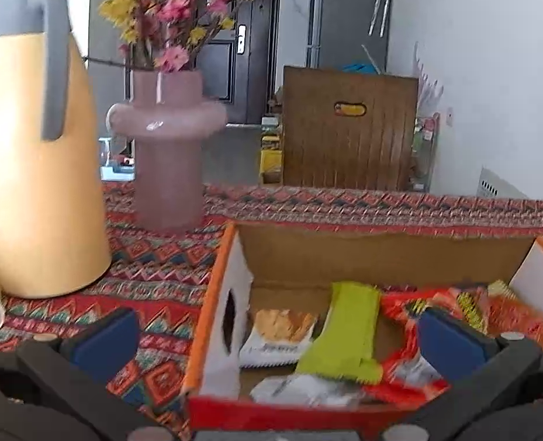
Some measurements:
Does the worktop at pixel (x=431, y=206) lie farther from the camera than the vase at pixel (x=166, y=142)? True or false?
true

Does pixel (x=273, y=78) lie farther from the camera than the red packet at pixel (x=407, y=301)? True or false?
true

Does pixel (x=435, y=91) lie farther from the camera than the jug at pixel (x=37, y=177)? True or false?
true

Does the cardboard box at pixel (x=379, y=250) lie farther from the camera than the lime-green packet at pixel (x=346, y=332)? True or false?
true

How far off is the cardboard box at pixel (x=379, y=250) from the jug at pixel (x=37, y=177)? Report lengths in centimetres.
32.2

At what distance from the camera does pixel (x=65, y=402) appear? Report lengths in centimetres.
6.7

